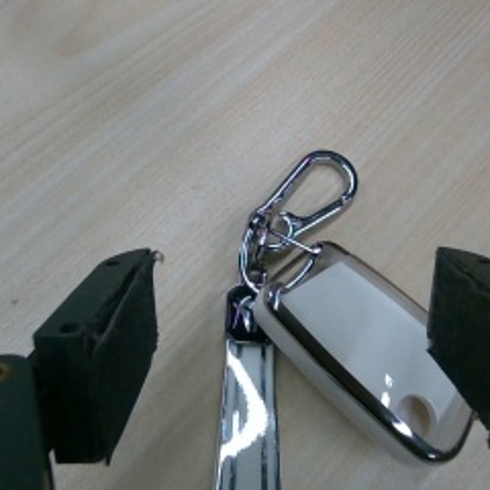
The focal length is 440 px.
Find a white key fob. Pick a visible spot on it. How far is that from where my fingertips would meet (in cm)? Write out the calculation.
Where the fingertips would meet: pixel (297, 274), depth ~ 11.4 cm
White key fob: pixel (339, 319), depth ~ 12.4 cm
Ahead = object depth - fingertip depth = 12.4 - 11.4 = 1.0 cm
Right of the fingertips ~ 1.3 cm
Down from the fingertips ~ 1.3 cm
Straight-line distance = sqrt(ahead**2 + right**2 + down**2) = sqrt(1.0**2 + 1.3**2 + 1.3**2) = 2.1 cm
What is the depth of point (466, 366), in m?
0.083
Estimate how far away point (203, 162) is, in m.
0.152
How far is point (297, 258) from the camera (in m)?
0.135
